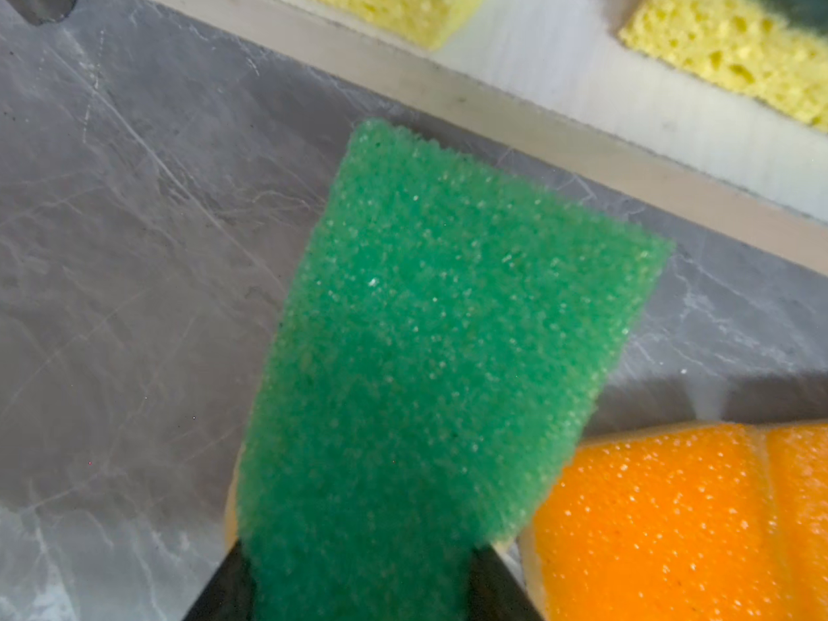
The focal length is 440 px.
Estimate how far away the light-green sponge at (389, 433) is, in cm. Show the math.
Actual span ≈ 5.9 cm
Edges: (263, 380), (542, 498)
Apparent span = √((542 - 263)² + (498 - 380)²) = 303 px
Depth = focal length × actual span / apparent span = 440 × 5.9 / 303 = 8.6 cm
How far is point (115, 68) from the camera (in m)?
0.159
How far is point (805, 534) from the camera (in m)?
0.127
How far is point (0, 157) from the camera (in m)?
0.153
